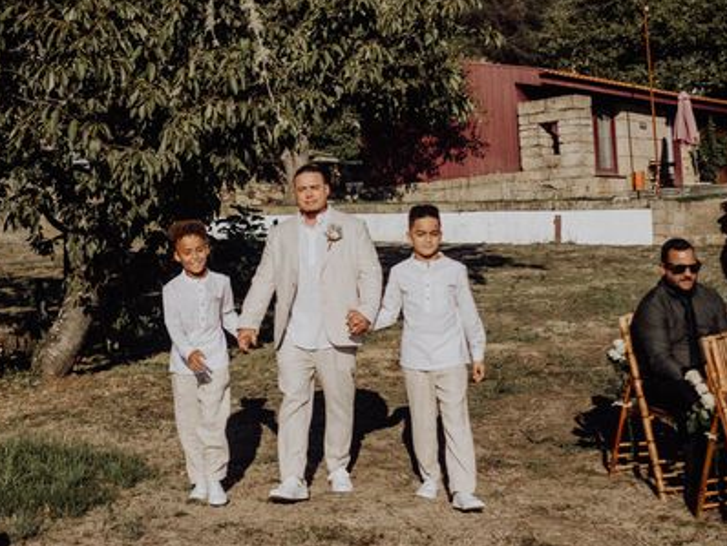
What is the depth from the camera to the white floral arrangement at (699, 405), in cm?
528.1
